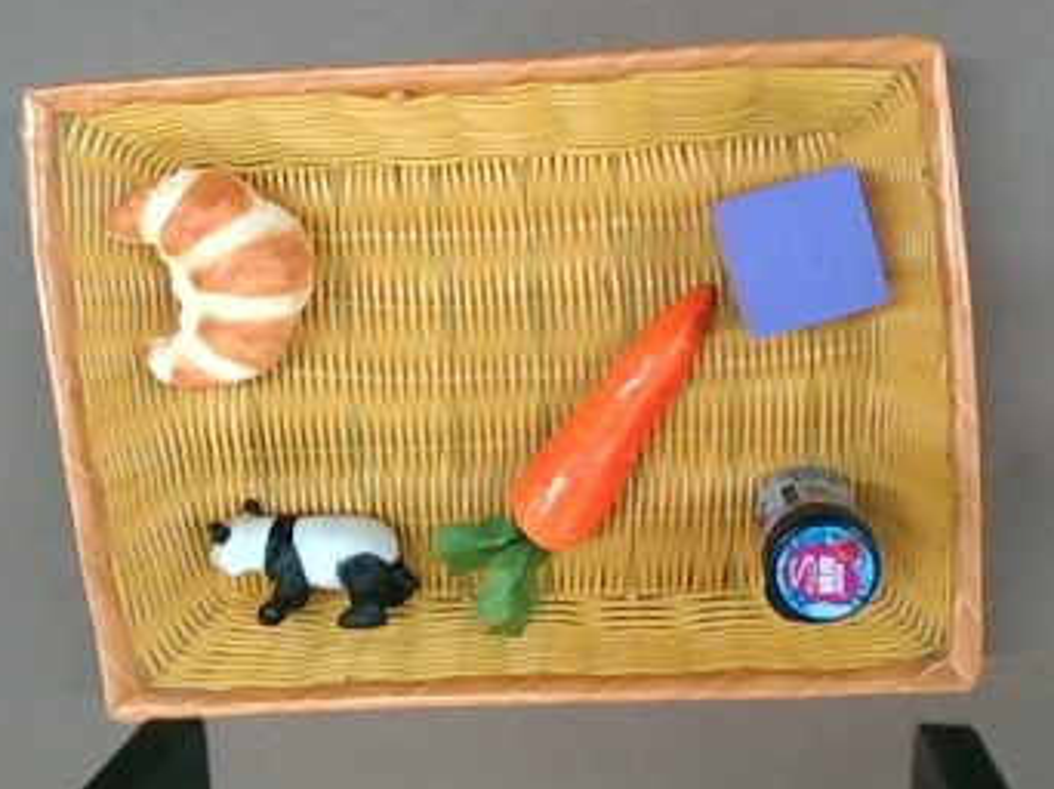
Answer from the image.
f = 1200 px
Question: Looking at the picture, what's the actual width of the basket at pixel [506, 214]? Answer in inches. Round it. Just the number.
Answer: 11

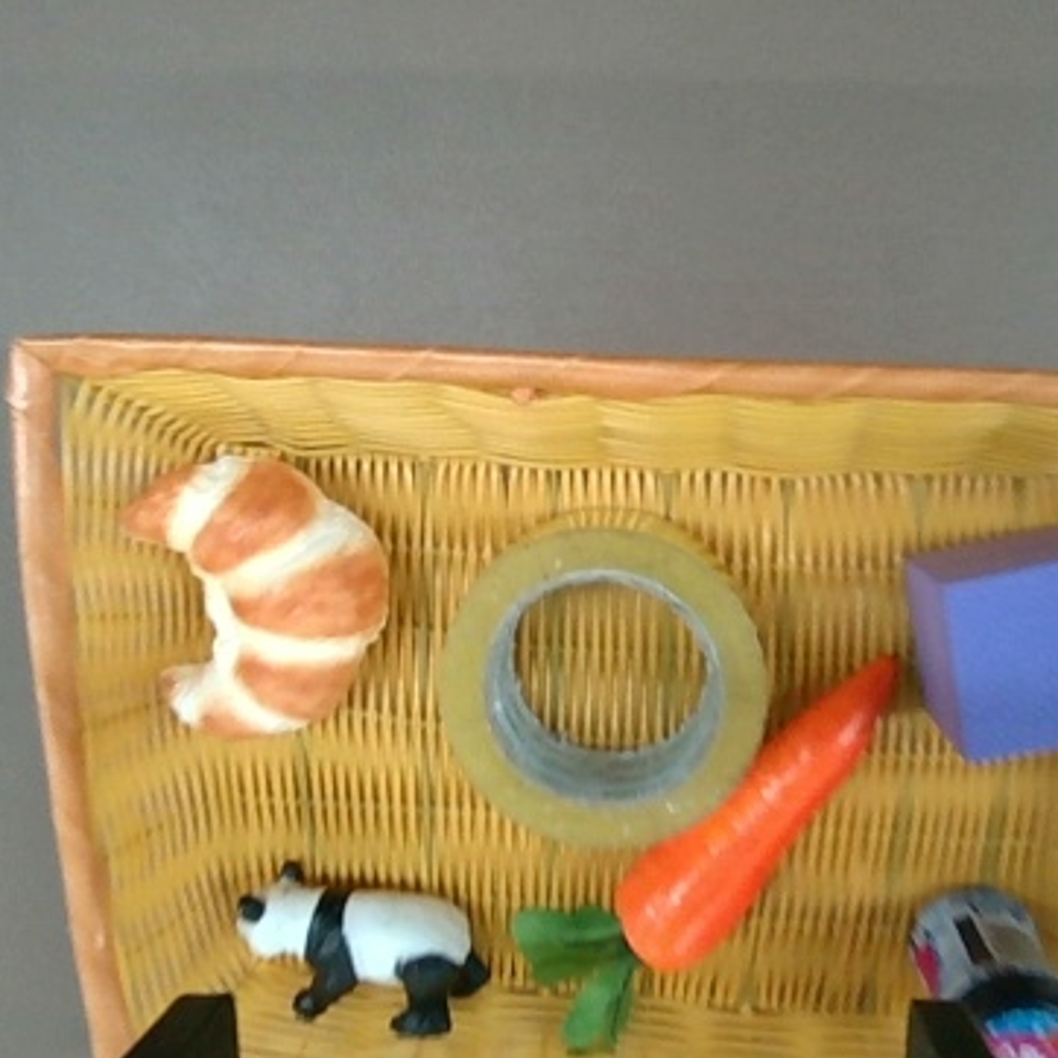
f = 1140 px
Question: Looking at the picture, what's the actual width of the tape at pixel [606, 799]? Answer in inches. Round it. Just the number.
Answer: 4

